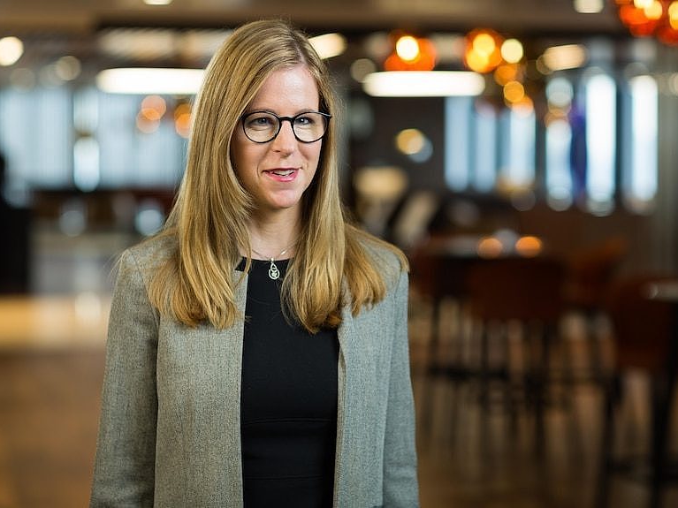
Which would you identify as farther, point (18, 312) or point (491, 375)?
point (18, 312)

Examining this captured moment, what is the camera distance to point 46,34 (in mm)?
15404

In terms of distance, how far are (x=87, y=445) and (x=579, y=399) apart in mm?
3706

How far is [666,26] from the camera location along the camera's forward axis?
19.8 feet

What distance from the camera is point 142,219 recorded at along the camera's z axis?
1015 inches

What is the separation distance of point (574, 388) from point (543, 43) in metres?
6.08

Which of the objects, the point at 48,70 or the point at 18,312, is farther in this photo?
the point at 48,70

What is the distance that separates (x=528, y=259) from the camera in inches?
280

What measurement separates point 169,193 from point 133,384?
73.9 ft

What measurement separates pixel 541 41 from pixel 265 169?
1212cm

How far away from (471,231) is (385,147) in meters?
12.4

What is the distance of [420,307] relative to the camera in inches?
566

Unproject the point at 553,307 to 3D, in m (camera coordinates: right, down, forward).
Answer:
(1.28, 0.32, 7.04)

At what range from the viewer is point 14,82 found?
2434 centimetres

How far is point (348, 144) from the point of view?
22751 mm

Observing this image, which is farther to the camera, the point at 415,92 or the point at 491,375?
the point at 415,92

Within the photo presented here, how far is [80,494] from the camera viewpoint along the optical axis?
18.7 ft

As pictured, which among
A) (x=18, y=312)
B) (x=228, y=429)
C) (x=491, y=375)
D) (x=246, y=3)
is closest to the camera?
(x=228, y=429)

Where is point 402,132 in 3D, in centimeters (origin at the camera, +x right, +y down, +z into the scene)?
(125, -239, 2330)

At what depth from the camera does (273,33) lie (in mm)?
1877

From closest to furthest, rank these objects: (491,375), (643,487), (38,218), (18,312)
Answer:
(643,487) → (491,375) → (18,312) → (38,218)

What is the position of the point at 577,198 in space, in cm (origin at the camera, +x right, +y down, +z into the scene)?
(408, -95, 2021)

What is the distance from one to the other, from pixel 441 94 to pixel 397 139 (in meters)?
2.53
